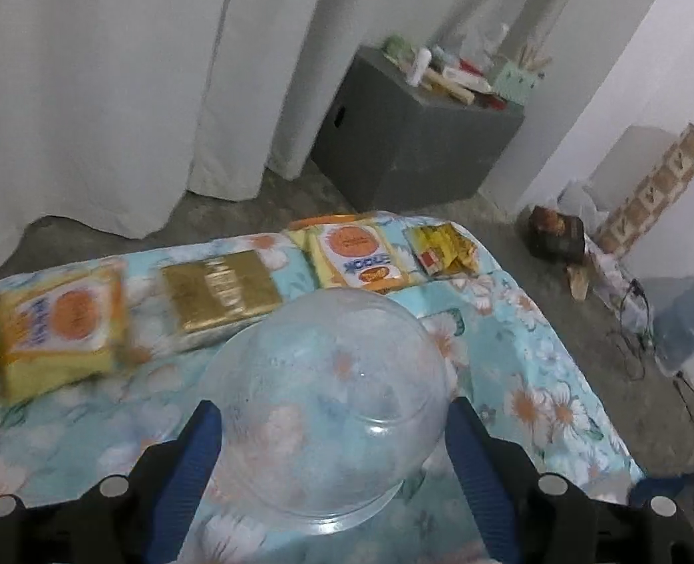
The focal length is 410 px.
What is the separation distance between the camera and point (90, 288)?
0.771 ft

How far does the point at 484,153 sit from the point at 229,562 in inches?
51.93

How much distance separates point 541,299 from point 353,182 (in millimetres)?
712

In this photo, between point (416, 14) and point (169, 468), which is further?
point (416, 14)

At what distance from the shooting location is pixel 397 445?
4.20 inches

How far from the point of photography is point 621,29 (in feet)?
3.00

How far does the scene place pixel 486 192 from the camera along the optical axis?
1530mm

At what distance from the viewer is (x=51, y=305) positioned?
0.710ft

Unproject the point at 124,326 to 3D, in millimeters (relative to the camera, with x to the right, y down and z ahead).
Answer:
(-139, 26, 228)

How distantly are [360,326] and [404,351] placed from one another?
0.048 ft

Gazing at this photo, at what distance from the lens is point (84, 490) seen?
0.16 meters

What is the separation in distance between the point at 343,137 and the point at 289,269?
3.074 feet

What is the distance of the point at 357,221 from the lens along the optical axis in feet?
1.22

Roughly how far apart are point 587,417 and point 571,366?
0.05 meters

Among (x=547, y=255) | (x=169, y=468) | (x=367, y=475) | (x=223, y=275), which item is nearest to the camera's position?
(x=169, y=468)

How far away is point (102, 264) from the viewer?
258 millimetres

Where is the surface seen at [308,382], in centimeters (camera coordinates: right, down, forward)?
(-1.0, 2.7, 10.8)

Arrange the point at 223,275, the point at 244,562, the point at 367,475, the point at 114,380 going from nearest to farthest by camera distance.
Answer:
the point at 367,475 → the point at 244,562 → the point at 114,380 → the point at 223,275

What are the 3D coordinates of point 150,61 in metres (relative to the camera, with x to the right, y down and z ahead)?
(-0.379, -0.439, 0.650)

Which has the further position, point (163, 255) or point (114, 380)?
point (163, 255)

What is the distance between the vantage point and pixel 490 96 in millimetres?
1120

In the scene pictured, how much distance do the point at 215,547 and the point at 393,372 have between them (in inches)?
5.93
